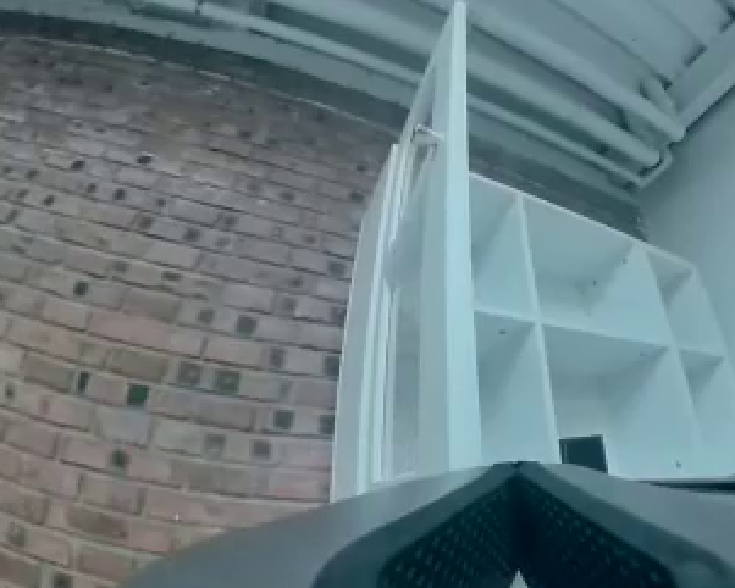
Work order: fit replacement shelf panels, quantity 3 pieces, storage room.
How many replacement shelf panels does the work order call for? 3 pieces
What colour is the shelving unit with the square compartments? The shelving unit is white.
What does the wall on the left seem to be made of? It seems to be made of bricks.
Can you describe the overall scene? The view looks up in a room where a wall stands on the left and a shelving unit with mostly empty compartments is on the right. An upright panel with a handle stands between them, and pipes run along the ceiling. Part of a dark gripper shows at the bottom edge.
What depth does the camera see the door at (428, 276) at? Reply in plain English. Maybe 22.6 cm.
